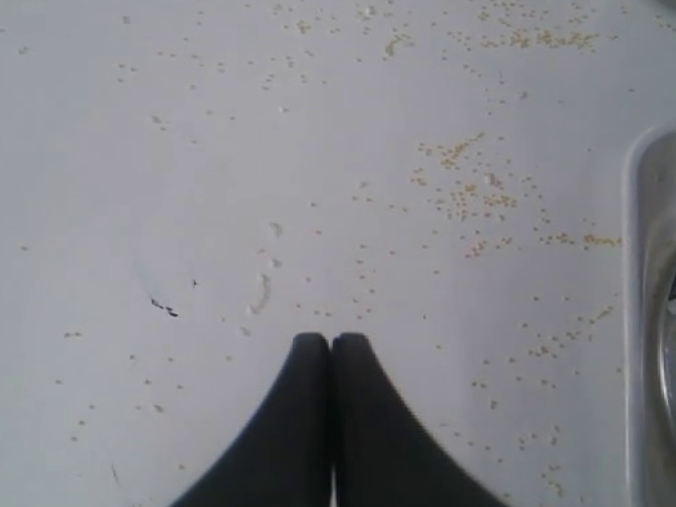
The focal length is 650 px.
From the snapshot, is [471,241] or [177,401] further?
[471,241]

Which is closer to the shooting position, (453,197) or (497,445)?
(497,445)

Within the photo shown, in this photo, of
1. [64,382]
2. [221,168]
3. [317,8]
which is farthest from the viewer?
[317,8]

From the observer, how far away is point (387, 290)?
0.976 feet

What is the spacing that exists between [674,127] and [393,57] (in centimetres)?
13.8

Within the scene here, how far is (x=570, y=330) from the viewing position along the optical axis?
297 millimetres

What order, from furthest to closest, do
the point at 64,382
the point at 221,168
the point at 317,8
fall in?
the point at 317,8, the point at 221,168, the point at 64,382

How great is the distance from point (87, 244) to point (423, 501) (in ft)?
0.848

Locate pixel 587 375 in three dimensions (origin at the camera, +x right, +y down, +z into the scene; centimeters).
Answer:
(10.8, 5.3, 29.4)

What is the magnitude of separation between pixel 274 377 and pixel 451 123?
0.146 meters

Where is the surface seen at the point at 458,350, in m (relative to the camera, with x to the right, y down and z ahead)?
(0.053, 0.042, 0.293)

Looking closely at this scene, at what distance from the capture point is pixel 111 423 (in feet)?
0.920

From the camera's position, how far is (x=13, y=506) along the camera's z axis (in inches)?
10.71

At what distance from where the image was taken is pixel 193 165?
12.05 inches

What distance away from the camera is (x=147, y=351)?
28.7 centimetres

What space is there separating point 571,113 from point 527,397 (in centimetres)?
13.7

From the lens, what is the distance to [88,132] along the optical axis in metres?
0.307

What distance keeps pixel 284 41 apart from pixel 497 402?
0.647 ft

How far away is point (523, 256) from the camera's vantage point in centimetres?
30.4

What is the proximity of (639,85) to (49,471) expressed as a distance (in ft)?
1.052

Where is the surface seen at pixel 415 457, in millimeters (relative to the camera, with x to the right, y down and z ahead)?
(9, 24, 79)

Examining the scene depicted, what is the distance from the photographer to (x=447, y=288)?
0.981 ft

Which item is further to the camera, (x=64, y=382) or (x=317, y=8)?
(x=317, y=8)
